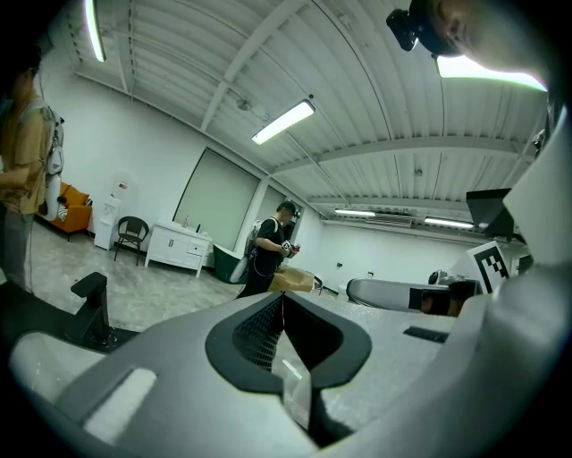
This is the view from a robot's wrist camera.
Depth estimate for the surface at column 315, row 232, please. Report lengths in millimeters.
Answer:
5370 mm or so.
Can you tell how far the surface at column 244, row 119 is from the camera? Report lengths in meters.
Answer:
Approximately 1.956 m.
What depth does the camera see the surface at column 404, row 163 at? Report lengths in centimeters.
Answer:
It's roughly 167.7 cm from the lens.
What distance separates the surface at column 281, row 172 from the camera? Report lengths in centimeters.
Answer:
Estimated at 314.7 cm.
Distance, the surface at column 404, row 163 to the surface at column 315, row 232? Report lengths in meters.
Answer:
That's roughly 3.977 m.
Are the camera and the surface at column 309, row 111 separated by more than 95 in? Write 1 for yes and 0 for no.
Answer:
0
